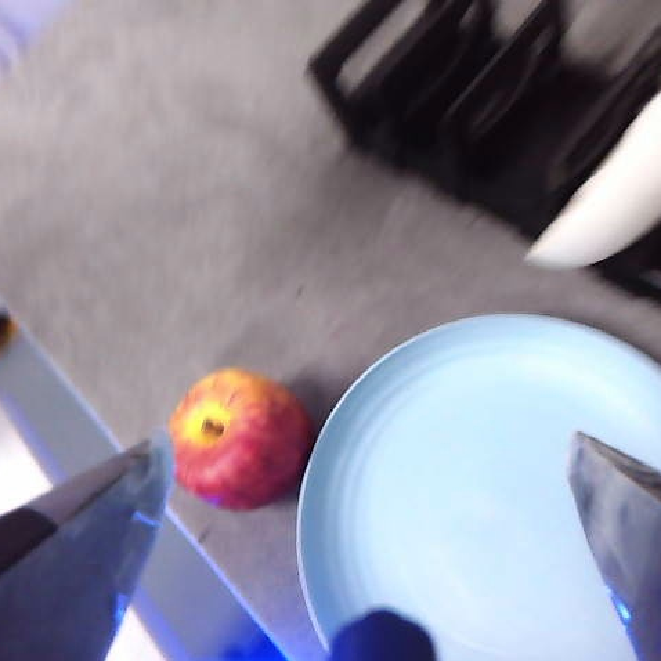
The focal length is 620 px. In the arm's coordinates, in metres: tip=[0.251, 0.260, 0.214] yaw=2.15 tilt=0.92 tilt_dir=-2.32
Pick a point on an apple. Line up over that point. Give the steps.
Apple: pixel (241, 429)
Where the gripper would land: (492, 576)
Gap right in the picture: about -0.110 m
Gap up in the picture: about 0.064 m
Picture right, in the arm's axes = (cos(yaw), sin(yaw)) = (cos(2.15), sin(2.15)) = (-0.547, 0.837)
Picture up, in the arm's axes = (-sin(yaw), cos(yaw)) = (-0.837, -0.547)
Move = gap right * picture right + gap up * picture up = -0.110 * (-0.547, 0.837) + 0.064 * (-0.837, -0.547) = (0.007, -0.127) m
Target = tip + move = (0.251, 0.260) + (0.007, -0.127) = (0.258, 0.133) m
Distance to move = sqrt(0.007^2 + (-0.127)^2) = 0.127 m
Lined up before the move (within 0.02 m)? 0.127 >= 0.02, so no
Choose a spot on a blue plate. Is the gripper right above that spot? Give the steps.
Blue plate: pixel (437, 517)
Where the gripper would land: (492, 576)
Gap right in the picture: about -0.024 m
Gap up in the picture: about 0.029 m
Picture right, in the arm's axes = (cos(yaw), sin(yaw)) = (cos(2.15), sin(2.15)) = (-0.547, 0.837)
Picture up, in the arm's axes = (-sin(yaw), cos(yaw)) = (-0.837, -0.547)
Move = gap right * picture right + gap up * picture up = -0.024 * (-0.547, 0.837) + 0.029 * (-0.837, -0.547) = (-0.011, -0.036) m
Target = tip + move = (0.251, 0.260) + (-0.011, -0.036) = (0.240, 0.224) m
Distance to move = sqrt((-0.011)^2 + (-0.036)^2) = 0.038 m
Lined up (within 0.02 m)? 0.038 >= 0.02, so no
